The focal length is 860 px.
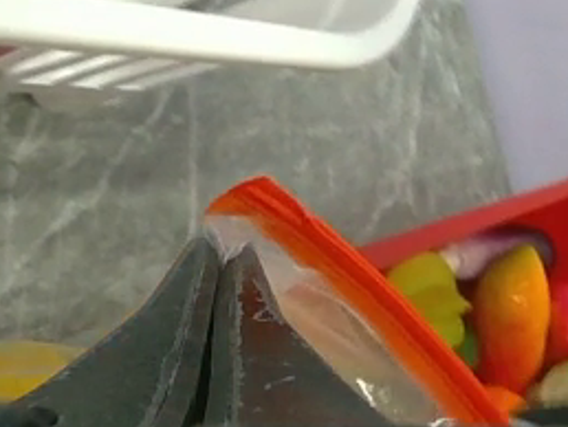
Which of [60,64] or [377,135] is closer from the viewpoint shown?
[60,64]

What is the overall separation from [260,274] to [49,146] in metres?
0.28

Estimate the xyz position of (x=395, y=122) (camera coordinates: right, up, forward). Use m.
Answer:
(0.081, 0.067, 0.629)

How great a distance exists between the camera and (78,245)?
0.38 metres

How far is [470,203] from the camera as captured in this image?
695 mm

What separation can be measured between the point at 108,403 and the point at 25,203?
30.2 cm

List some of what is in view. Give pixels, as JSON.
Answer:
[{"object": "zipper strip", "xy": [362, 298]}]

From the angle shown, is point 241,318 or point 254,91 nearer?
point 241,318

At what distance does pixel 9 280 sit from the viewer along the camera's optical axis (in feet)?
1.16

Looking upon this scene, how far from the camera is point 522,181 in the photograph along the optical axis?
787 mm

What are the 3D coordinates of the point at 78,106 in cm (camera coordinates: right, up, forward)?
(-8.8, 4.6, 36.3)

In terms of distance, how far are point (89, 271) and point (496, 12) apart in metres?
0.54

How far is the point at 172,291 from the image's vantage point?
11.7 cm

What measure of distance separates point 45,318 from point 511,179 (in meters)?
0.51

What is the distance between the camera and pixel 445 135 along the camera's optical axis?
68.5 cm

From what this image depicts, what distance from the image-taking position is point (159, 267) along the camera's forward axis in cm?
42.0

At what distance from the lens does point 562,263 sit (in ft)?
2.25

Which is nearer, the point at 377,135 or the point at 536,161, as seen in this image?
the point at 377,135
